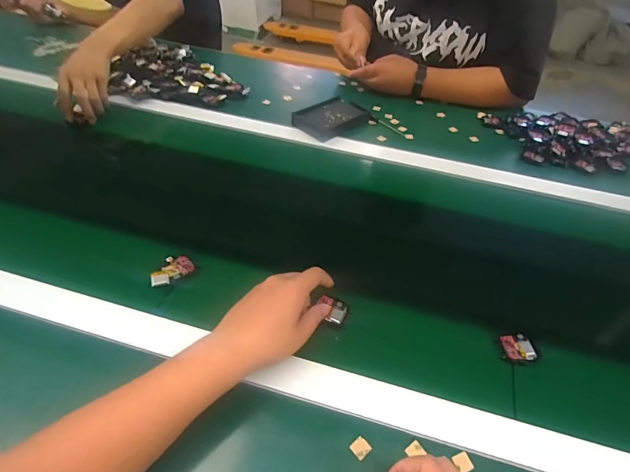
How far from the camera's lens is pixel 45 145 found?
109.4 centimetres

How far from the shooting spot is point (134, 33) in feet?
2.656

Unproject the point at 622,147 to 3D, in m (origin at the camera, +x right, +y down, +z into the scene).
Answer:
(0.623, -0.180, 0.726)

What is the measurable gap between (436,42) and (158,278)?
2.567 feet

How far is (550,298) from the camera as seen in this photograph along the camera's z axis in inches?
36.29

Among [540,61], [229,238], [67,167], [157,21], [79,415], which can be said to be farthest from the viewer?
[229,238]

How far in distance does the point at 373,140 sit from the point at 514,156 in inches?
10.90

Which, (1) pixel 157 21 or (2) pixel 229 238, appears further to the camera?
(2) pixel 229 238

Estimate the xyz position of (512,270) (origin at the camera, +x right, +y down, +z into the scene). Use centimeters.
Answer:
(53.6, 9.3, 99.3)

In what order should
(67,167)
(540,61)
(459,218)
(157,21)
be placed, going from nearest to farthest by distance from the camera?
(540,61) < (157,21) < (459,218) < (67,167)

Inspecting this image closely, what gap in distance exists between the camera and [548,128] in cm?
72.8

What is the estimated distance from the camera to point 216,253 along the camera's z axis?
179.5 cm

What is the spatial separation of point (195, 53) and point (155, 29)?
0.330ft

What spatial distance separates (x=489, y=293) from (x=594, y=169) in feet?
1.465

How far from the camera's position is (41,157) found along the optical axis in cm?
112.4

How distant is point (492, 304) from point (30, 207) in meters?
1.426

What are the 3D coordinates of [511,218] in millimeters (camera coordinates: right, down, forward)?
(534, -48, 995)

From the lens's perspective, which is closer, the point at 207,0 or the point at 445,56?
the point at 445,56

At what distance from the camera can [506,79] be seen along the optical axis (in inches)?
31.73

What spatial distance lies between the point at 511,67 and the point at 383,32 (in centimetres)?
35.5

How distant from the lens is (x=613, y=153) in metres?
0.691

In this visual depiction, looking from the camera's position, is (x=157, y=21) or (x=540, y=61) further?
(x=157, y=21)

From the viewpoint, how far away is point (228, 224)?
1.794 m
